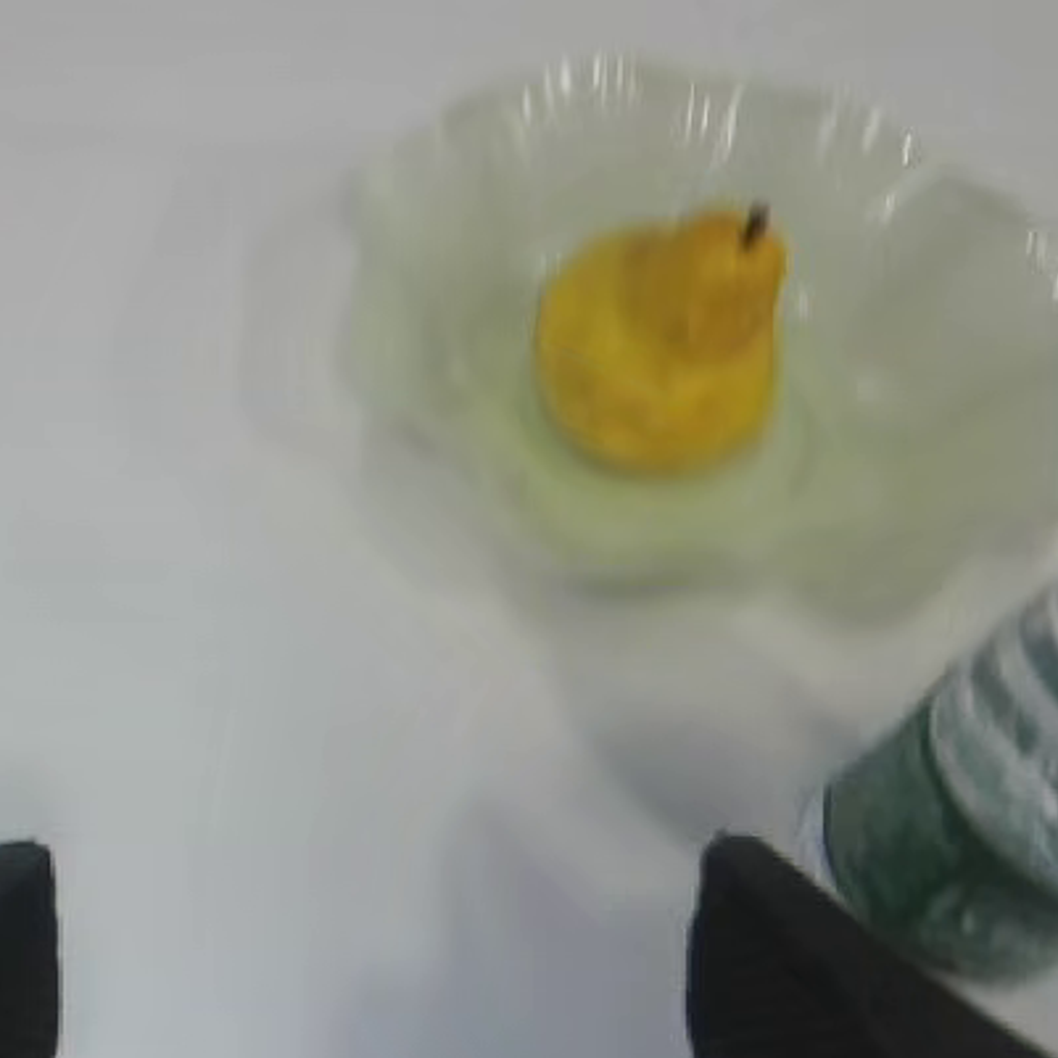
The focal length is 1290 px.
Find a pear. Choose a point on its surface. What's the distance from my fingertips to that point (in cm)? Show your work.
Where the fingertips would meet: pixel (375, 932), depth: about 12.0 cm
Pear: pixel (660, 341), depth: about 34.4 cm
Ahead = object depth - fingertip depth = 34.4 - 12.0 = 22.4 cm
Right of the fingertips: about 8.0 cm
Down from the fingertips: about -9.8 cm
Total distance = sqrt(ahead^2 + right^2 + down^2) = sqrt(22.4^2 + 8.0^2 + (-9.8)^2) = 25.7 cm
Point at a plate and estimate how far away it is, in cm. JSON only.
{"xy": [985, 346], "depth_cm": 38.7}
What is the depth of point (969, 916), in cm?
25.9
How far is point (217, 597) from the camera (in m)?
0.351
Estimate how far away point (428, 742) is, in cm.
33.1
